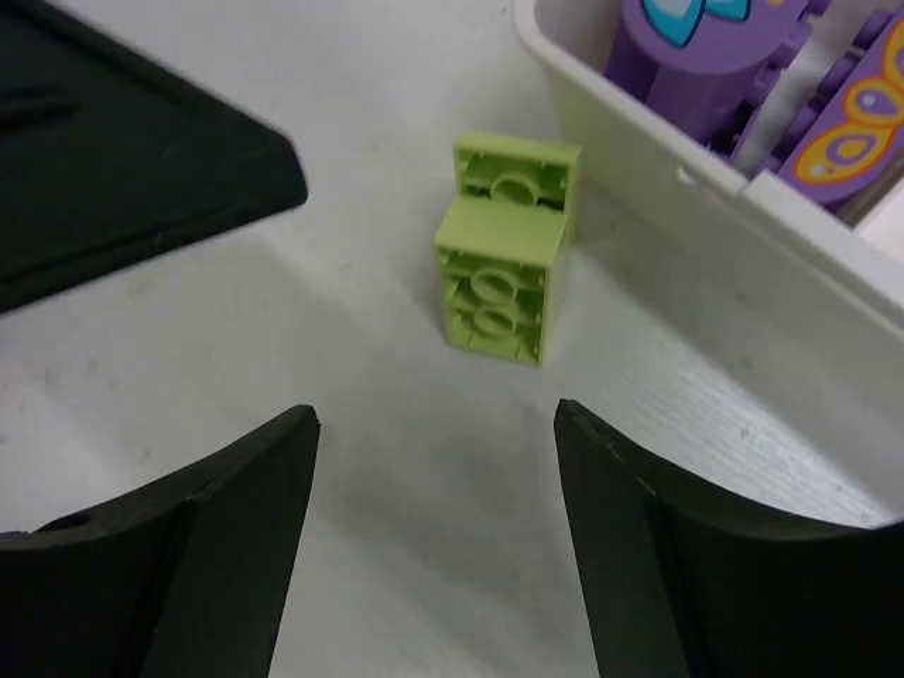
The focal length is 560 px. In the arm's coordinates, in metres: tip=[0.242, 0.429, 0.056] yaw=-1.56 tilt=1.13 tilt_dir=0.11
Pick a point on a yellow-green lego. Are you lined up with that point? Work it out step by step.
Yellow-green lego: at (503, 236)
Spot straight below the gripper: (458, 425)
Offset right in the picture ≈ 0.022 m
Offset up in the picture ≈ 0.043 m
Picture right, in the arm's axes = (cos(yaw), sin(yaw)) = (cos(-1.56), sin(-1.56)) = (0.011, -1.000)
Picture up, in the arm's axes = (-sin(yaw), cos(yaw)) = (1.000, 0.011)
Move = offset right × picture right + offset up × picture up = 0.022 × (0.011, -1.000) + 0.043 × (1.000, 0.011) = (0.043, -0.022) m
Goal = tip + move = (0.242, 0.429) + (0.043, -0.022) = (0.285, 0.407) m
Length of the move = √(0.043² + (-0.022)²) = 0.048 m
Lined up (within 0.02 m)? 0.048 ≥ 0.02, so no
